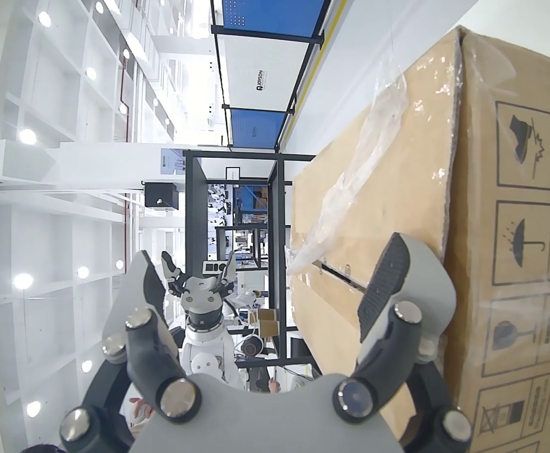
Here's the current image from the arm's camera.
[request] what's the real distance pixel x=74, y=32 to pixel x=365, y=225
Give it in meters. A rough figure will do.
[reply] 5.1 metres.
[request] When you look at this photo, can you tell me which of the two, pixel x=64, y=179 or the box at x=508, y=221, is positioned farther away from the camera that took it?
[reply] Pixel x=64, y=179.
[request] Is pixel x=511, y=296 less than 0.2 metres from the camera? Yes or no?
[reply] Yes.
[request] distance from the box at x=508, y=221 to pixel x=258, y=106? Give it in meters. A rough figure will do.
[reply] 3.0 metres.
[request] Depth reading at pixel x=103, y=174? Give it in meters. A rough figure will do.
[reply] 3.4 metres.
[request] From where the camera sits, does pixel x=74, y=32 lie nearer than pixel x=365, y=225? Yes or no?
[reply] No.
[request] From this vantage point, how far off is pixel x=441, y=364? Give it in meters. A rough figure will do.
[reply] 0.1 metres.
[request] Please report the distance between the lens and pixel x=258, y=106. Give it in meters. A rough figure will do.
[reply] 2.7 metres.
